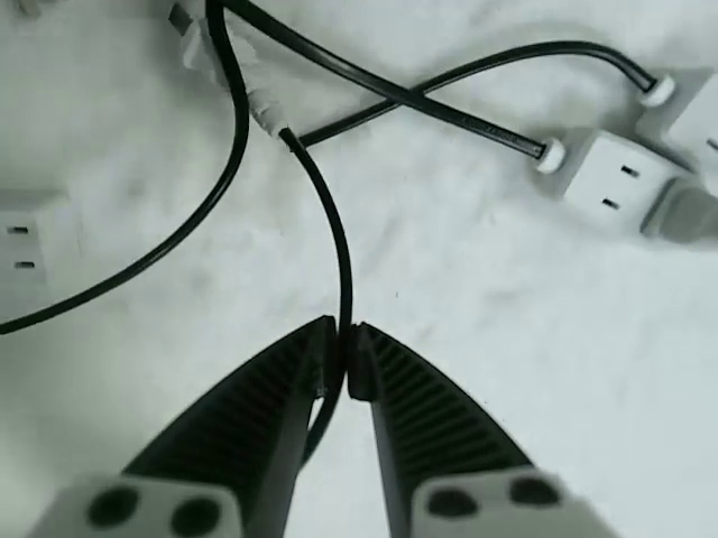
In this image, the depth of pixel (53, 482) is roughly 216 mm.
Along the camera's viewing axis, pixel (449, 350) is 208 mm out.
From where the picture was taken, the white outlet socket at pixel (610, 185) is about 169 mm away.
The camera is separated from pixel (18, 418) by 206 mm.
The vector from the white outlet socket at pixel (610, 185) to pixel (99, 170) has a length of 173 mm.
